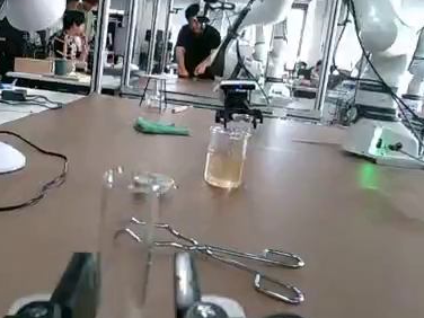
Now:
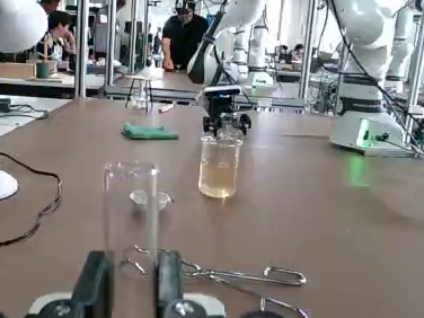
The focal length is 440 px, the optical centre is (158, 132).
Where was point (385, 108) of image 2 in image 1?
[399, 118]
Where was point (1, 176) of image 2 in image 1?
[10, 151]
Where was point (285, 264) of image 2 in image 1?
[284, 248]
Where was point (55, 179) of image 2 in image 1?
[63, 159]
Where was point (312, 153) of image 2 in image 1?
[324, 158]
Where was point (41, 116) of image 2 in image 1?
[55, 107]
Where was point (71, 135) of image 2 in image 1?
[83, 125]
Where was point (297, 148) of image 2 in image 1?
[308, 152]
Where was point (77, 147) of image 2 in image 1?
[87, 134]
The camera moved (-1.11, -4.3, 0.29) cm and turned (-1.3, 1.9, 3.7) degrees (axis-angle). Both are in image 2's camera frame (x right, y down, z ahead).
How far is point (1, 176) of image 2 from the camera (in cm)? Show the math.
In image 1: (10, 151)
Lens distortion: small
Corrected for the turn = (10, 151) rotated by (1.3, -1.9, -3.7) degrees = (-5, 151)
Shift in y = 151 - 176 = -25 px
Pixels from centre = 151 - 132 = 19 px
Depth = (focal length * move down - pixels from centre * move ahead) / shift = (440 * (-4.3) - 19 * 0.29) / (-25) = (-1892 - 5.51) / (-25) = -1897.51 / (-25) = 75.9 cm
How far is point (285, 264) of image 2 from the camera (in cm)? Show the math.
In image 1: (284, 248)
Lens distortion: small
Corrected for the turn = (284, 248) rotated by (1.3, -1.9, -3.7) degrees = (274, 229)
Shift in y = 229 - 264 = -35 px
Pixels from centre = 229 - 132 = 97 px
Depth = (focal length * move down - pixels from centre * move ahead) / shift = (440 * (-4.3) - 97 * 0.29) / (-35) = (-1892 - 28.13) / (-35) = -1920.13 / (-35) = 54.9 cm
